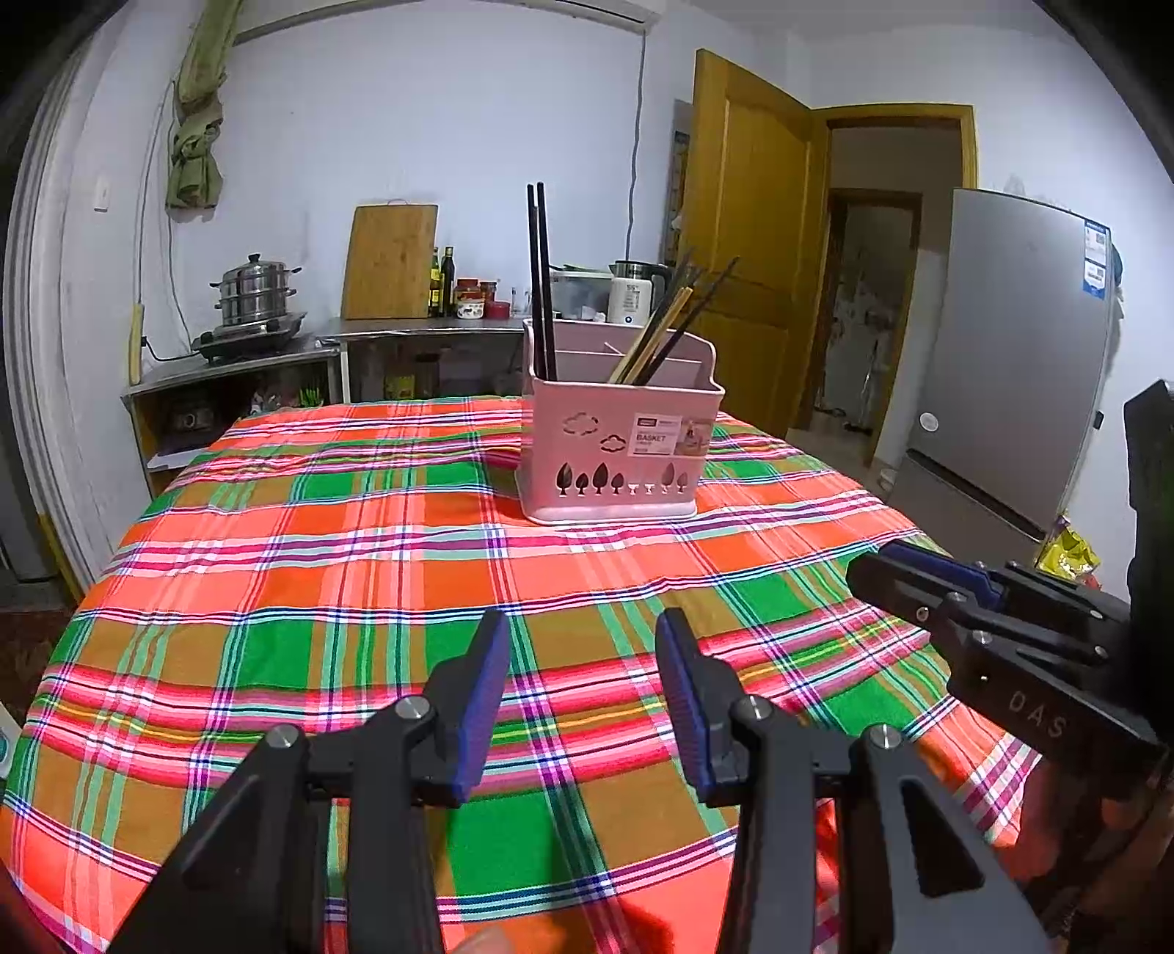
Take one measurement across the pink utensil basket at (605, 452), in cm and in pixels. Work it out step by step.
Physical size ≈ 14.2 cm
Edge pixels: (524, 421), (712, 430)
Size in the image = sqrt((712 - 524)^2 + (430 - 421)^2) = 188 px
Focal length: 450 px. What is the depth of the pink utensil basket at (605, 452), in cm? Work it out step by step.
Depth = focal length * physical size / size in the image = 450 * 14.2 / 188 = 34.0 cm
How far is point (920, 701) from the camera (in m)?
0.19
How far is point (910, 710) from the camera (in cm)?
18.6
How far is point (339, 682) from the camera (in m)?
0.19
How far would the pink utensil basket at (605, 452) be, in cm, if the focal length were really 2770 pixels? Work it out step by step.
Depth = focal length * physical size / size in the image = 2770 * 14.2 / 188 = 209.2 cm
